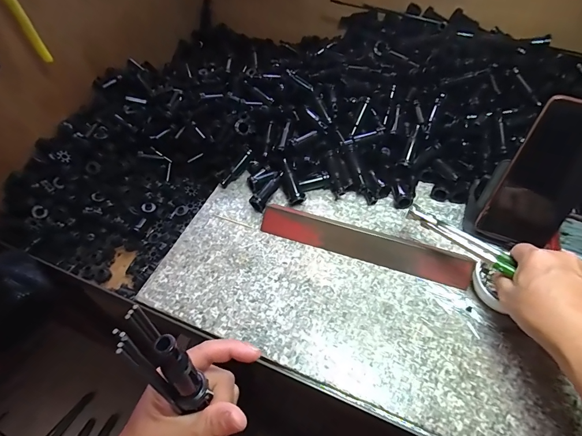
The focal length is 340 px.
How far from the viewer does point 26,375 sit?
1088mm

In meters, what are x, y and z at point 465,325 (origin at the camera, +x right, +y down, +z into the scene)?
(0.192, 0.119, 0.376)

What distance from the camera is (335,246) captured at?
43.5 centimetres

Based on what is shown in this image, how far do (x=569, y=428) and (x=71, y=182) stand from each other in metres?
0.646

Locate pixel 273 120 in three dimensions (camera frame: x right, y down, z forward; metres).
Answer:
(-0.027, -0.153, 0.528)

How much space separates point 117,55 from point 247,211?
40.5cm

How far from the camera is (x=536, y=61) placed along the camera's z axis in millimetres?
526

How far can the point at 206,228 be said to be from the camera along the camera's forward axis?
0.457m

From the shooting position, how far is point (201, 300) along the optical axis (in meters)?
0.392

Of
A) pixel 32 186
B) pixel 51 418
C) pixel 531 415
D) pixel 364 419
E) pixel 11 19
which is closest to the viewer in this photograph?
pixel 531 415

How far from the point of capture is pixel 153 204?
1.593 feet

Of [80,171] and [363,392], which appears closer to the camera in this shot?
[363,392]

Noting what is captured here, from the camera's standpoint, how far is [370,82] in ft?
1.764

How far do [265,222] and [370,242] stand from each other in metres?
0.139

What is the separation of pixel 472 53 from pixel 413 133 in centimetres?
17.6

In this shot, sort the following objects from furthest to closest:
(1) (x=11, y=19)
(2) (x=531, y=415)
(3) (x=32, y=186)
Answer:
(3) (x=32, y=186), (1) (x=11, y=19), (2) (x=531, y=415)

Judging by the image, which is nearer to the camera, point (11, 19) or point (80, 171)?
point (11, 19)

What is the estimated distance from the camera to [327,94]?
1.775ft

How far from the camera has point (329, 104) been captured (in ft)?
1.727

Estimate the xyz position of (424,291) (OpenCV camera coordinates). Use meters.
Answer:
(0.157, 0.087, 0.401)

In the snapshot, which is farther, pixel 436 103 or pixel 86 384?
pixel 86 384

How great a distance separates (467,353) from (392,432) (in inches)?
23.82

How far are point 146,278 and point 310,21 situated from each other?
0.631m
